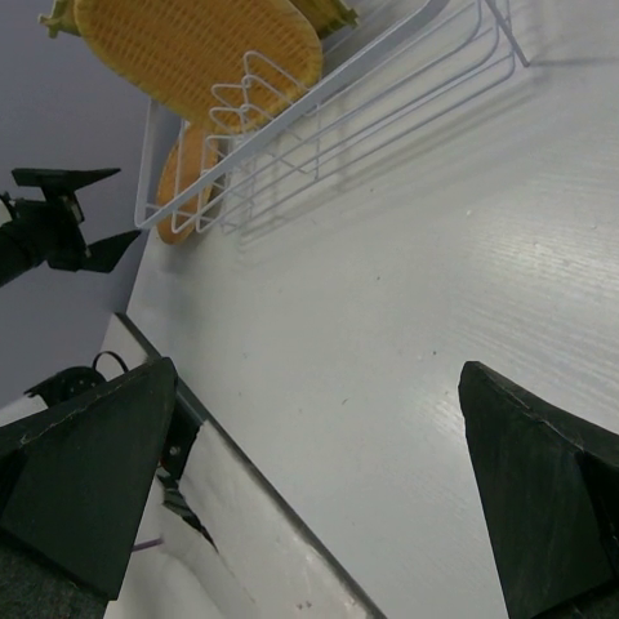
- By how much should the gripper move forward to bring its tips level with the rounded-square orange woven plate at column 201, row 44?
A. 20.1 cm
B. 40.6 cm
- B. 40.6 cm
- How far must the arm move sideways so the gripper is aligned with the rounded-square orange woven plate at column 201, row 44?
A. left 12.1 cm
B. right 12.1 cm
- A. left 12.1 cm
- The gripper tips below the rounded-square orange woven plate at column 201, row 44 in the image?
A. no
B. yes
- B. yes
